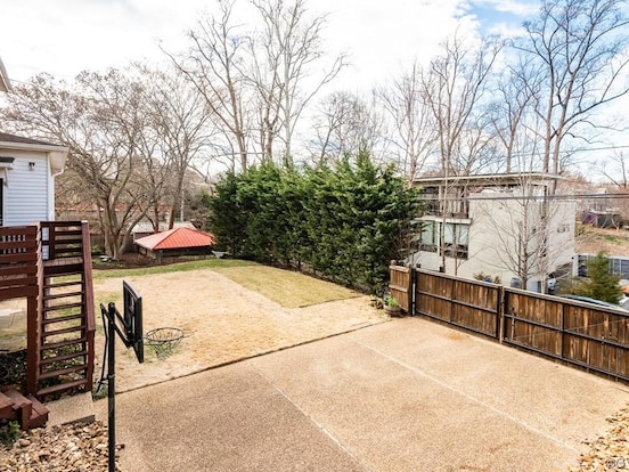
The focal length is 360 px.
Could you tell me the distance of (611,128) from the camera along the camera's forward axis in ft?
62.6

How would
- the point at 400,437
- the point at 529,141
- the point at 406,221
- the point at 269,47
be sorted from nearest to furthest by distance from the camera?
the point at 400,437 < the point at 406,221 < the point at 529,141 < the point at 269,47

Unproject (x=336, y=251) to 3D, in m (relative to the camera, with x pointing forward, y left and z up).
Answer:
(12.93, -0.80, -0.55)

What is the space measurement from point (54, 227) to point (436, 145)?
61.6 feet

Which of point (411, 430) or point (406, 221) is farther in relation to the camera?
point (406, 221)

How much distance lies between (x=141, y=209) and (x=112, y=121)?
6.12 meters

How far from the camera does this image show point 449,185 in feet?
57.9

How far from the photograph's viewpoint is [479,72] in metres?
19.6

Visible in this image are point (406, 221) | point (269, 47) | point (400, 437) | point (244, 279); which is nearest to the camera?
point (400, 437)

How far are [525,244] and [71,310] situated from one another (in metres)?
14.1

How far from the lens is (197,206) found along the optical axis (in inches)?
1134

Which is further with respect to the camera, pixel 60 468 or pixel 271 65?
pixel 271 65

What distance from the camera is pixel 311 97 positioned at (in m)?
23.5

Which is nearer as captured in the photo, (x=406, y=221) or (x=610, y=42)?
(x=406, y=221)

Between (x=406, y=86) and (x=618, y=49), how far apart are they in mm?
10226

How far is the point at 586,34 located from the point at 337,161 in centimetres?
1675

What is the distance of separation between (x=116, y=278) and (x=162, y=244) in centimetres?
783

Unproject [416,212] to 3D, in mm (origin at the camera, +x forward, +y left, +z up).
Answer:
(11027, -3126, 718)

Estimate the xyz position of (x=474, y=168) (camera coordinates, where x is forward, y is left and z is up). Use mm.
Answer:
(21947, -9764, 4141)

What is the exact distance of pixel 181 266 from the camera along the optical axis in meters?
16.0

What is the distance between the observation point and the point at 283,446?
4333 mm

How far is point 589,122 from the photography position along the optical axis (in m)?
19.8

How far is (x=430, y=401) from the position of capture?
17.7 feet
